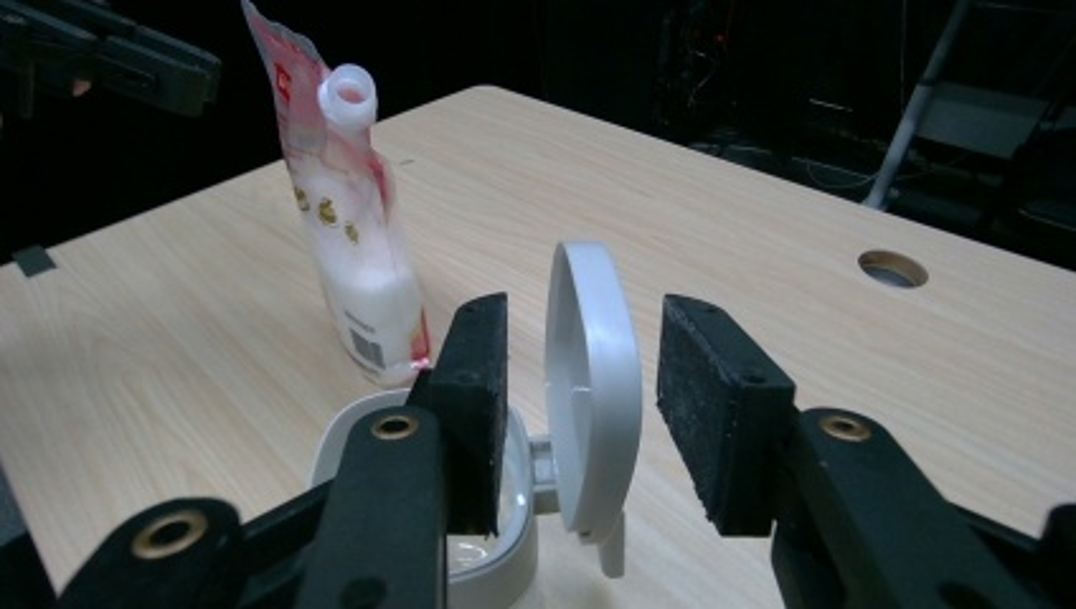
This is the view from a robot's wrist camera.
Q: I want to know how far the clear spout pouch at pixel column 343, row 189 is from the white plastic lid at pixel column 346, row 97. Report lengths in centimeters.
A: My estimate is 5.8 centimetres.
